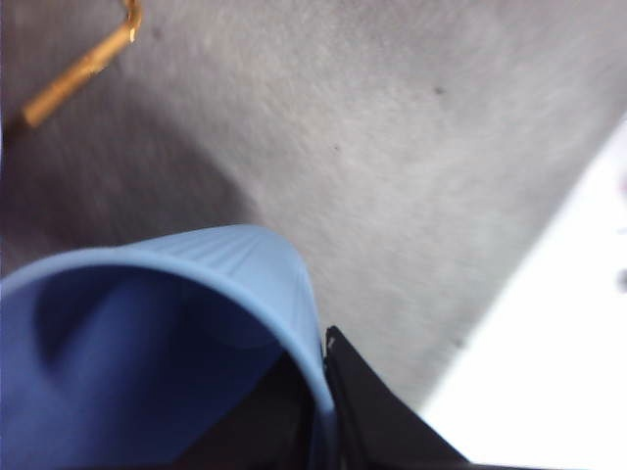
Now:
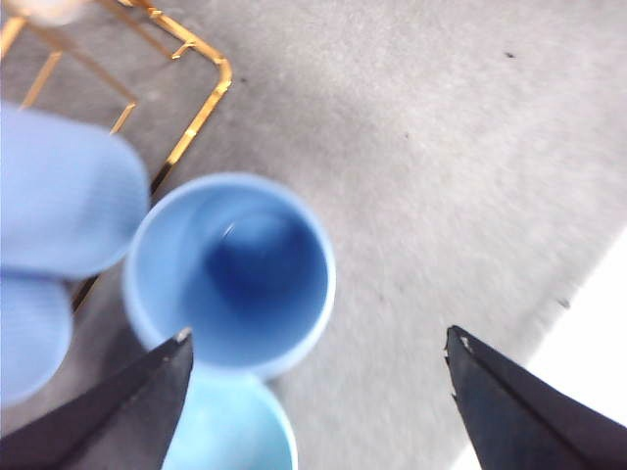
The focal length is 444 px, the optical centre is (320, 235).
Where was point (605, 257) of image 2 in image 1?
[495, 300]
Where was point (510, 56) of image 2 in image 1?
[439, 92]
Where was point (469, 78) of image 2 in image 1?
[403, 104]
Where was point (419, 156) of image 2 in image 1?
[347, 172]
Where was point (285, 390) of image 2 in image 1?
hidden
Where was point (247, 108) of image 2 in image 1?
[155, 69]
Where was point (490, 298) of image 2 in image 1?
[396, 333]
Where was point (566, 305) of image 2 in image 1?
[460, 346]
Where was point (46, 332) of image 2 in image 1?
out of view
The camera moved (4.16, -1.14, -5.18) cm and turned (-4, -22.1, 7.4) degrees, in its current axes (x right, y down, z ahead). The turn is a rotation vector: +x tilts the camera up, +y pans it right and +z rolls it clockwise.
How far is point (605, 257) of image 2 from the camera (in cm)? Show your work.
Match in image 1: (495, 300)
Lens distortion: small
With the camera's turn undone = (495, 300) rotated by (4, 22.1, -7.4) degrees = (748, 240)
Parallax in x = 748 - 605 = 143 px
Pixels from centre = 748 - 320 = 428 px
Depth = (focal length × move right - pixels from centre × move ahead) / parallax = (444 × 4.16 - 428 × (-5.18)) / 143 = (1847.04 - (-2217.04)) / 143 = 4064.08 / 143 = 28.4 cm
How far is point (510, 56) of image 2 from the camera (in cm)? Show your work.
Match in image 1: (439, 92)
Lens distortion: small
With the camera's turn undone = (439, 92) rotated by (4, 22.1, -7.4) degrees = (634, -7)
Parallax in x = 634 - 510 = 124 px
Pixels from centre = 634 - 320 = 314 px
Depth = (focal length × move right - pixels from centre × move ahead) / parallax = (444 × 4.16 - 314 × (-5.18)) / 124 = (1847.04 - (-1626.52)) / 124 = 3473.56 / 124 = 28.0 cm
